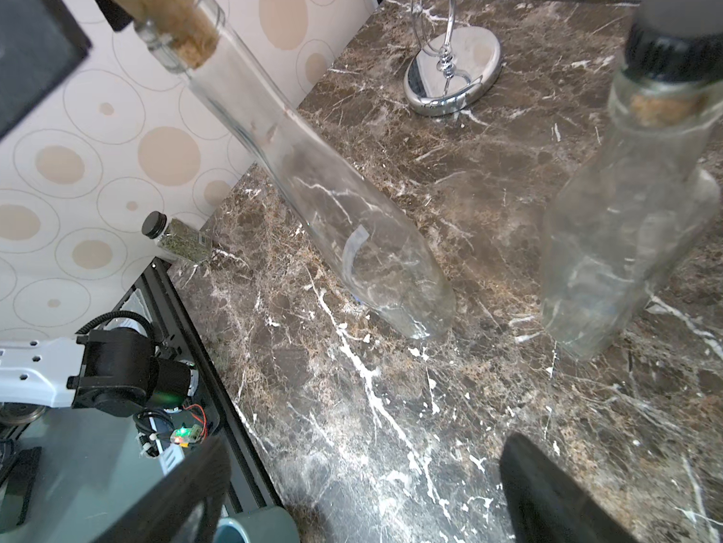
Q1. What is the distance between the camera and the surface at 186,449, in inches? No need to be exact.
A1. It's 17 inches away.

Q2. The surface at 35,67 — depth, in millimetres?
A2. The camera is 73 millimetres from the surface at 35,67.

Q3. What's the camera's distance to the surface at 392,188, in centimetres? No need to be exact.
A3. It's 46 centimetres away.

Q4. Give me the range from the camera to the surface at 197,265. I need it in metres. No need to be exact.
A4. The camera is 0.60 metres from the surface at 197,265.

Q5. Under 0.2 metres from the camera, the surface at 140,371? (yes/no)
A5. No.

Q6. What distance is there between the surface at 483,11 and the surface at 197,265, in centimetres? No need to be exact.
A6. Estimated: 64 centimetres.

